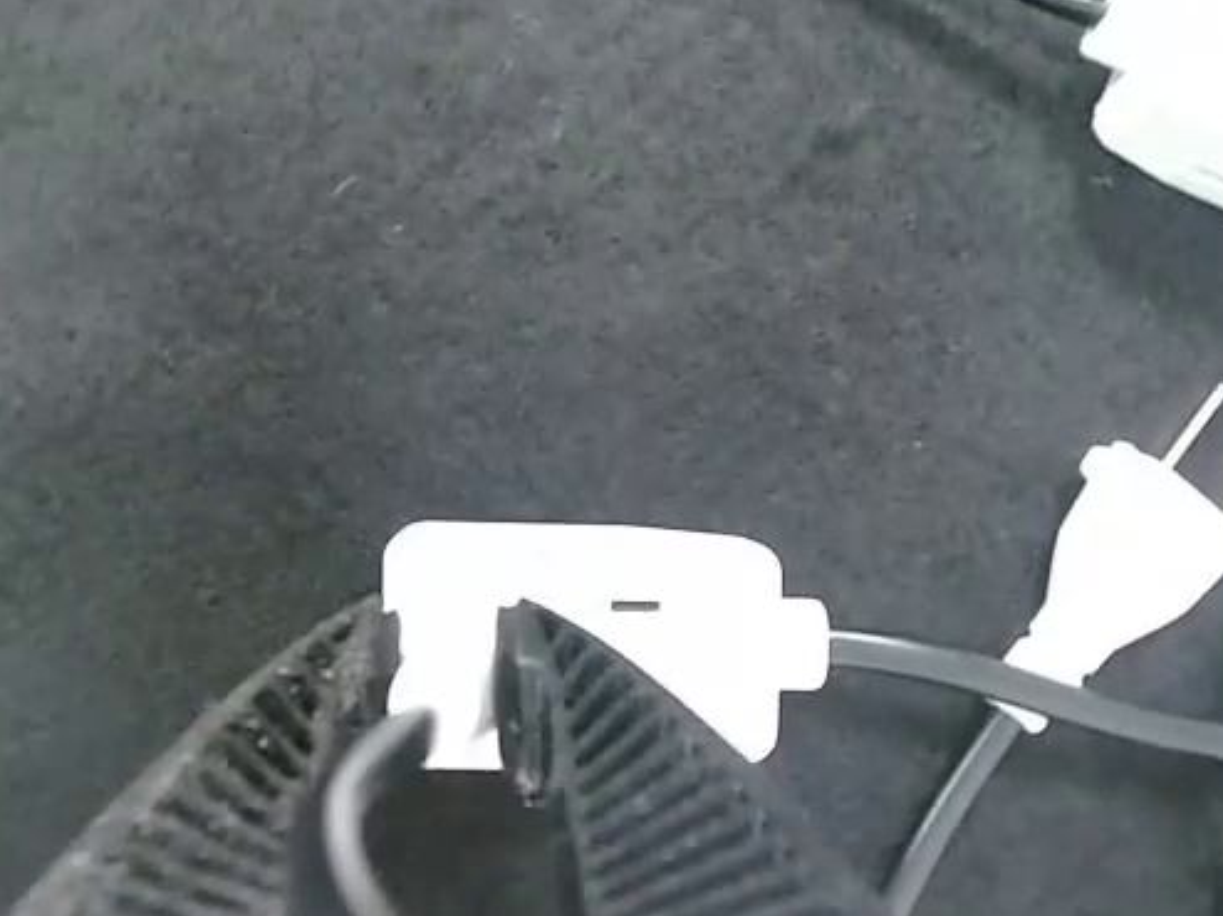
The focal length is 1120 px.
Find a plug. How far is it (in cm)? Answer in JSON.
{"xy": [1147, 545], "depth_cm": 14.9}
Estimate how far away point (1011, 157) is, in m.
0.164
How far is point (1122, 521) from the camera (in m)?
0.150
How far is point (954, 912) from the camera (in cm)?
15.4
